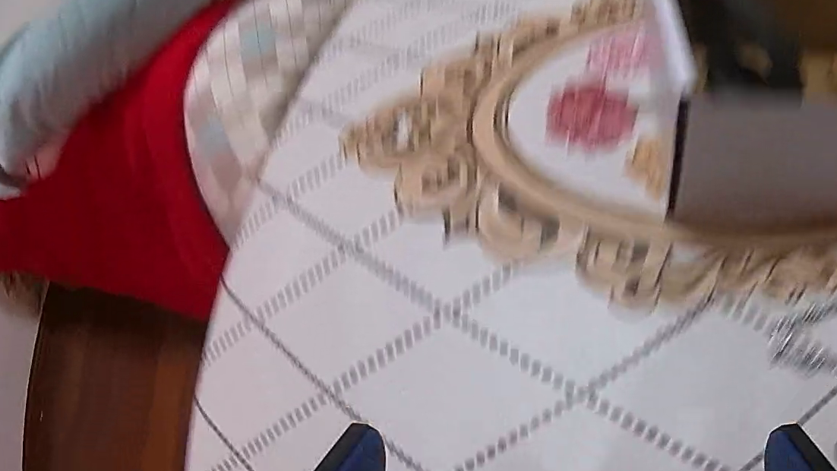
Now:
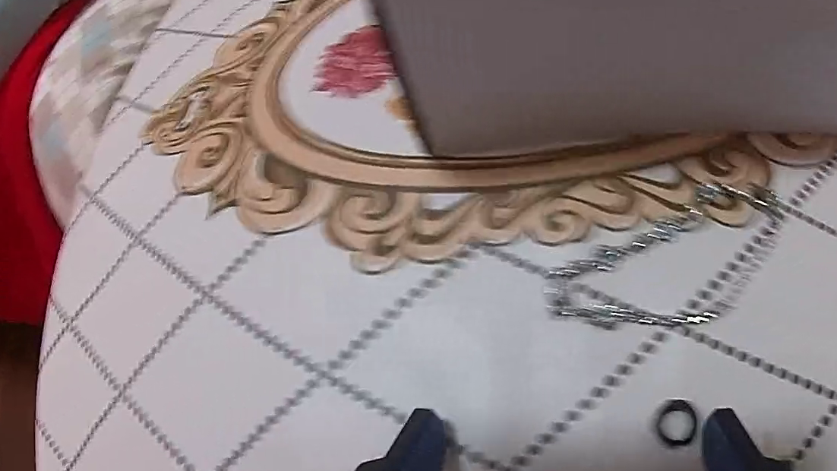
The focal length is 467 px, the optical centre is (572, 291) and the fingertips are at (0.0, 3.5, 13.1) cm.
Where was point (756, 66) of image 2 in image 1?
out of view
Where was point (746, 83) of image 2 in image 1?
out of view
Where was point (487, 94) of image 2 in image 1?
[740, 180]
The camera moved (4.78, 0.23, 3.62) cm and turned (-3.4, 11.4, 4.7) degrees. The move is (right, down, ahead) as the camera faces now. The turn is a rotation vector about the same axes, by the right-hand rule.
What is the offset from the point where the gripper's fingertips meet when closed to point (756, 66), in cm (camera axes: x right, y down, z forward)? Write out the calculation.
In image 1: out of view, so can't triangulate
Depth ~ 12.1 cm
Right of the camera ~ 5.6 cm
Down from the camera ~ -6.8 cm
From the fingertips = (right, down, depth) - fingertips = (5.6, -6.8, 12.1) - (0.0, 3.5, 13.1) = (5.6, -10.3, -1.0) cm
If I closed now, would that point be between the fingertips? no
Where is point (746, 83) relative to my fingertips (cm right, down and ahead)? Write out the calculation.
In image 1: out of view, so can't triangulate
Depth ~ 12.9 cm
Right of the camera ~ 5.5 cm
Down from the camera ~ -6.5 cm
From the fingertips = (right, down, depth) - fingertips = (5.5, -6.5, 12.9) - (0.0, 3.5, 13.1) = (5.5, -10.0, -0.2) cm
If I closed now, would that point be between the fingertips? no
